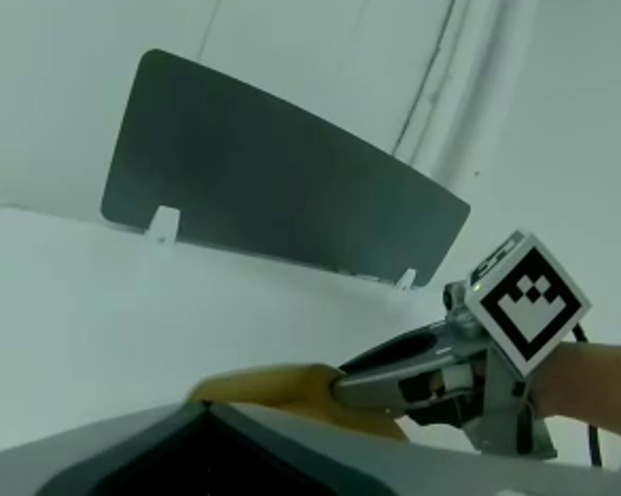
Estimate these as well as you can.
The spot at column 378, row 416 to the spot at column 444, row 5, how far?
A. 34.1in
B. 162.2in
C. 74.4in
A. 34.1in
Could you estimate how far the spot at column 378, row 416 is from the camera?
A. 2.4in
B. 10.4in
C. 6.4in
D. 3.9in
B. 10.4in
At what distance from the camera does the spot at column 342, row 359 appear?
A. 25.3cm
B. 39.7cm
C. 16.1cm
B. 39.7cm
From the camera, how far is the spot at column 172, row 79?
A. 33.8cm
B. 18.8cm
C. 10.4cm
A. 33.8cm
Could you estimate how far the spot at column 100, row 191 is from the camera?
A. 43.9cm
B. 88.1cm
A. 43.9cm
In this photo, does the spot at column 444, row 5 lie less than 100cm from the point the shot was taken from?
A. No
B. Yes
B. Yes
